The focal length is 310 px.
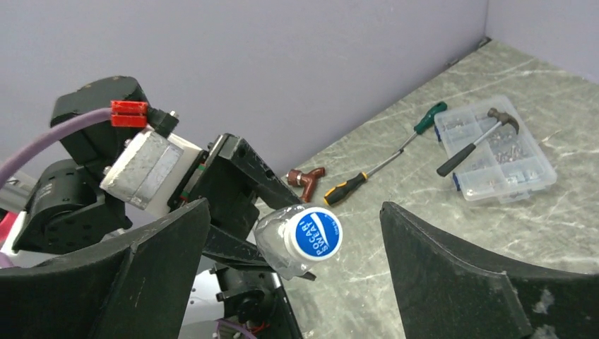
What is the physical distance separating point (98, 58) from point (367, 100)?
1.779ft

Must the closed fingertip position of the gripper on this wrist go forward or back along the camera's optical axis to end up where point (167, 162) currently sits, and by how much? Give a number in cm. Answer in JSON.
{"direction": "forward", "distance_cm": 2.9}

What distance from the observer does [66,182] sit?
0.267m

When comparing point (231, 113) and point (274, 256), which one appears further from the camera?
point (231, 113)

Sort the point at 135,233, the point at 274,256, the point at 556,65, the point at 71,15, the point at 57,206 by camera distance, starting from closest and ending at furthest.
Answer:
the point at 135,233, the point at 274,256, the point at 57,206, the point at 71,15, the point at 556,65

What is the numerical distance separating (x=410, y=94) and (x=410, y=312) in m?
0.706

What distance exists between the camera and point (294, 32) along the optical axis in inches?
22.48

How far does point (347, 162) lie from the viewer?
2.291 feet

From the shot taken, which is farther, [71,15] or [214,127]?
[214,127]

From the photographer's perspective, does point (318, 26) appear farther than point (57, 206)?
Yes

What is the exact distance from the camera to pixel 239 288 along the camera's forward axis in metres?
0.464

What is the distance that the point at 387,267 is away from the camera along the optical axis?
53.3 cm

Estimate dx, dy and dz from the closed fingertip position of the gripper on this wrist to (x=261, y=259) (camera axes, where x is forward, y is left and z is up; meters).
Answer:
(0.099, 0.030, -0.055)

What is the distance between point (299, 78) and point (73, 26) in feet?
1.250

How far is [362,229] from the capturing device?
59.4 cm

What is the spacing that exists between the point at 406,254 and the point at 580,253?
495mm

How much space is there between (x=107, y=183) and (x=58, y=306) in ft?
0.402

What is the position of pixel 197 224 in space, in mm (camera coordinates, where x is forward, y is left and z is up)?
(133, 47, -25)

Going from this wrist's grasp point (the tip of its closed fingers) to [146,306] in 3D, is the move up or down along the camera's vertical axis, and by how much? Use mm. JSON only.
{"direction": "down", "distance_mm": 24}

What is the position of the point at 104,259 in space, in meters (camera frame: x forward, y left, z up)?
(0.076, 0.050, -0.023)

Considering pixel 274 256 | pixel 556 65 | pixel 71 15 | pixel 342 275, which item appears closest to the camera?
pixel 274 256

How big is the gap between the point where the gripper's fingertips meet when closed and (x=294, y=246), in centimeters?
2.9

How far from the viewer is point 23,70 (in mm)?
459

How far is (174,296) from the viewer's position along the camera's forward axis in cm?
11.2

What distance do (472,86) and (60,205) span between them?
74.7cm

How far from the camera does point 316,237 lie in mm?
169

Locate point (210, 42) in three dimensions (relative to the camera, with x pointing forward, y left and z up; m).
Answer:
(0.526, 0.163, 0.216)
